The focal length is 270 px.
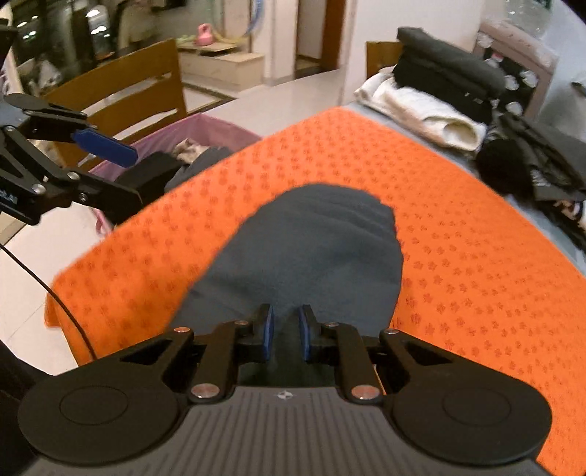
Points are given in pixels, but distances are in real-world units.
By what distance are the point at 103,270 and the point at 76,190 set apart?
172mm

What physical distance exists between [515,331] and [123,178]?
819mm

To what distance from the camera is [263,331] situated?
107mm

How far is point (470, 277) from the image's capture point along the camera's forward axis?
0.27 m

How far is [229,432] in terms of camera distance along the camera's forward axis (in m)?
0.04

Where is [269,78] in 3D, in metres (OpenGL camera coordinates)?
(-0.207, 1.804, -2.522)

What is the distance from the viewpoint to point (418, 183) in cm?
36.3

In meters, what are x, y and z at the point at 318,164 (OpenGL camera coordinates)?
(0.042, 0.116, -0.373)

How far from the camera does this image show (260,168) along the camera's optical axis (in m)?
0.36

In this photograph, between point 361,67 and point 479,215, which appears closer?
point 479,215

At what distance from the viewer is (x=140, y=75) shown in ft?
1.79

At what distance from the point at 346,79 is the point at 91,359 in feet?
4.73

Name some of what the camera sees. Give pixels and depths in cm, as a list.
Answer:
- dark grey garment [311,256]: 16.3 cm

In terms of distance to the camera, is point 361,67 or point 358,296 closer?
point 358,296

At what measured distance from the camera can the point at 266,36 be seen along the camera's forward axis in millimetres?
2172

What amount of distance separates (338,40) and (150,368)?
3.98 metres

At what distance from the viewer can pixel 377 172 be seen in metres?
0.37

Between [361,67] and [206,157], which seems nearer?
[206,157]
